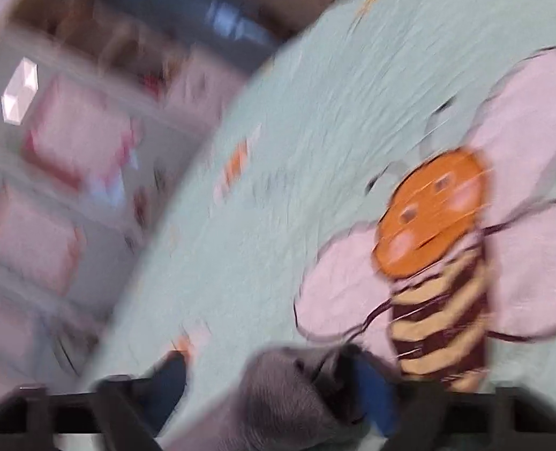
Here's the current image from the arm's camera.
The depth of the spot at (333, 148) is twenty-eight centimetres.
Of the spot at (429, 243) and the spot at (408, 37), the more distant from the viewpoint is the spot at (408, 37).
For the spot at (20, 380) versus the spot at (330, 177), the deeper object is the spot at (20, 380).
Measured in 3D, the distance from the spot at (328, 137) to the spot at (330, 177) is six centimetres.
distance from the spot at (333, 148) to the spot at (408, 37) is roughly ten centimetres
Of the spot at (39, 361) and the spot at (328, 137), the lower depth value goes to the spot at (328, 137).
